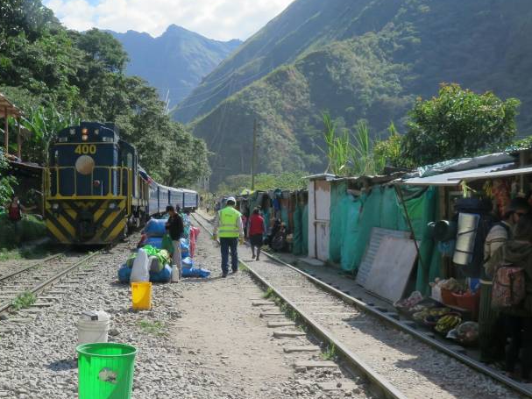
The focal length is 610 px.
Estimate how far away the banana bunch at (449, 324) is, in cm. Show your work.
Opposite edges: (435, 332), (458, 314)
Actual size ≈ 39.1 cm
Size in the image = √((458 − 435)² + (332 − 314)²) = 29 px
Distance = focal length × actual size ÷ size in the image = 610 × 39.1 ÷ 29 = 822.4 cm
